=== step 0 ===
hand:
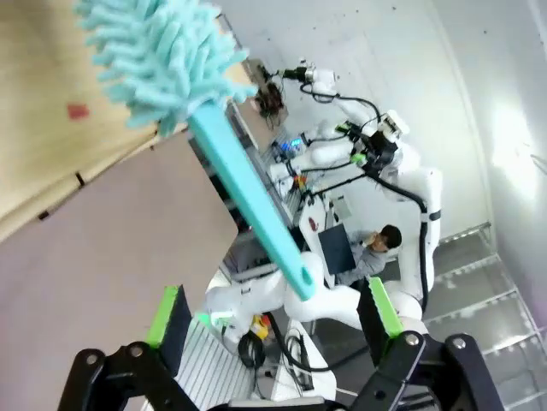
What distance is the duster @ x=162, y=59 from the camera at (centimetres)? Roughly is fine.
17 centimeters
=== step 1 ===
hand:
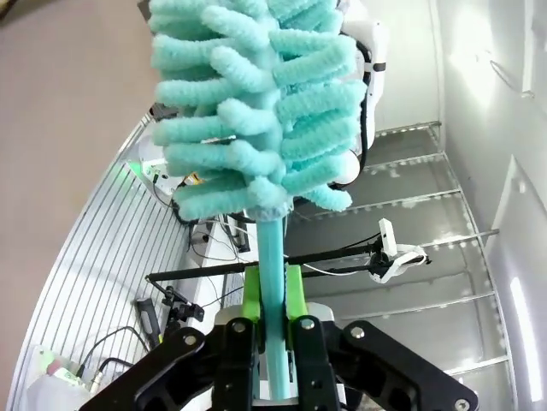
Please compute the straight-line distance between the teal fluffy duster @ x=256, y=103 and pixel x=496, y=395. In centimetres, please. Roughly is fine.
279 centimeters
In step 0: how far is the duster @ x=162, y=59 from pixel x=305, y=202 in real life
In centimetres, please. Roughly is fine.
218 centimeters
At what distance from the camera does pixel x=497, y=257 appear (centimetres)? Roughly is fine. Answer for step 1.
243 centimeters
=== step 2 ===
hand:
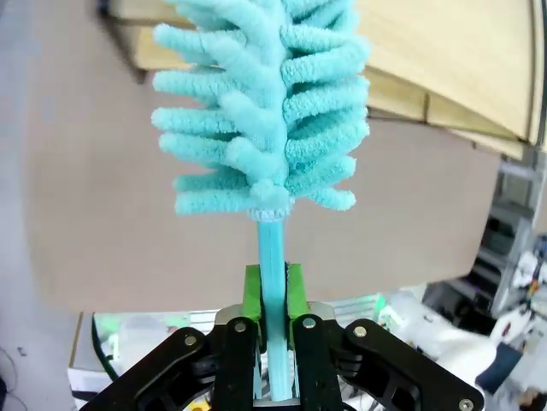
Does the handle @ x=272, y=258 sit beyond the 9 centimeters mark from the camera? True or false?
true
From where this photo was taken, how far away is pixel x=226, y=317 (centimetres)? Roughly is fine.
12 centimeters
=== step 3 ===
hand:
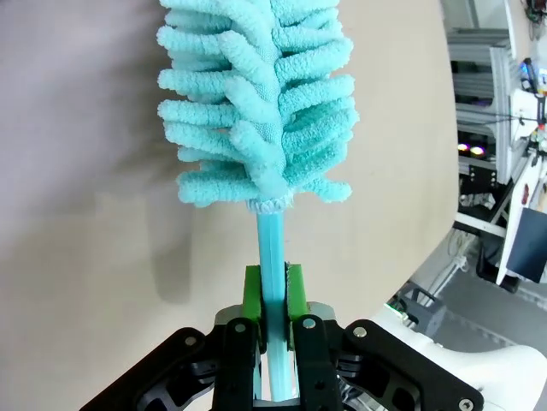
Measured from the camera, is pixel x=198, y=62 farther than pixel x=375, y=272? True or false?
false
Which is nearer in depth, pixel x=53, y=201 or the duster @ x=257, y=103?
the duster @ x=257, y=103
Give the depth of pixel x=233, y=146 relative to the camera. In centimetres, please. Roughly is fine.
9 centimeters
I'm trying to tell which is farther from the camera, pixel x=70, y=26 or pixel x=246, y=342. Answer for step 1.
pixel x=70, y=26
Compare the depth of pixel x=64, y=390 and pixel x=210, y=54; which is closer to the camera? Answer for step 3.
pixel x=210, y=54
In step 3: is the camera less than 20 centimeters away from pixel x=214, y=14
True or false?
true
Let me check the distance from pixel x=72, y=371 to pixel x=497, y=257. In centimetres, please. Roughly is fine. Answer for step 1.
322 centimeters
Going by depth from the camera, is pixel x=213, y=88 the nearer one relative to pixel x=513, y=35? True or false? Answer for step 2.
true
